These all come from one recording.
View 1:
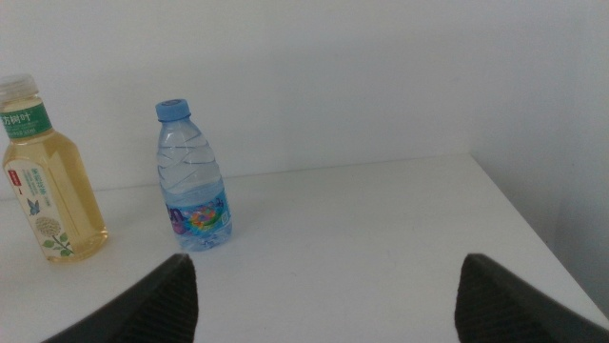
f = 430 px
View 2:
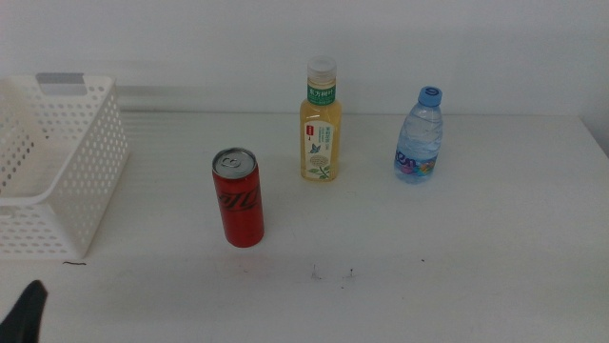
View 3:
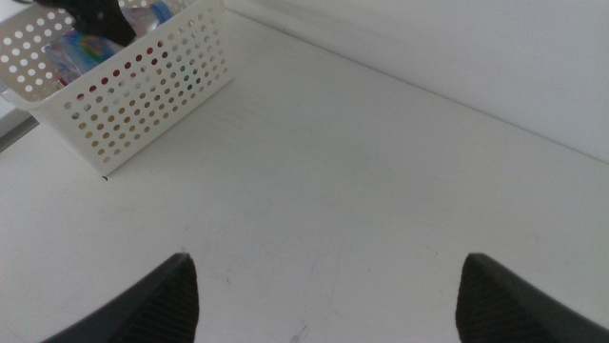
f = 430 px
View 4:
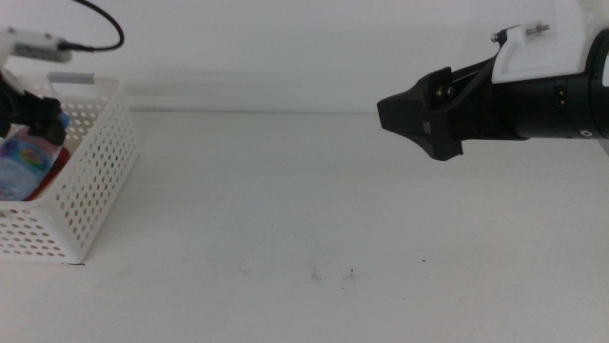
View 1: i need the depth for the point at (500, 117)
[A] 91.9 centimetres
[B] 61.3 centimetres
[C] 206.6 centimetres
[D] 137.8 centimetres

B

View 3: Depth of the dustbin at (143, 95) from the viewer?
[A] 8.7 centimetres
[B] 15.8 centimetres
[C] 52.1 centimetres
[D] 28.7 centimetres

C

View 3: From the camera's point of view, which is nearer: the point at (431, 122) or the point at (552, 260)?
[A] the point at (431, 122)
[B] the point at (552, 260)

B

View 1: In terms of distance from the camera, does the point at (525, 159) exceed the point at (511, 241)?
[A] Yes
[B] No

A

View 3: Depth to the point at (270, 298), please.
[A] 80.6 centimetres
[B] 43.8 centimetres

B

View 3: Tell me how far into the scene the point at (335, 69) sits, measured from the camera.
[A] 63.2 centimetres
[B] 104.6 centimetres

A

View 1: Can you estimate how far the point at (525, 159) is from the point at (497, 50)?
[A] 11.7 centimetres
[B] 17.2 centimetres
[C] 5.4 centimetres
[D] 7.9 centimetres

B

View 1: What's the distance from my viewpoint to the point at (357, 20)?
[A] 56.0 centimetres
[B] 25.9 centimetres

A

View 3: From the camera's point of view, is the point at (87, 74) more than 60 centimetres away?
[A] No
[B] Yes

A

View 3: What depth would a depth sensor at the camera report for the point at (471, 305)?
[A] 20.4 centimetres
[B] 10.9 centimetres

B

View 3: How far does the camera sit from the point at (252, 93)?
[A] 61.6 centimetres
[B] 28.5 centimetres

A

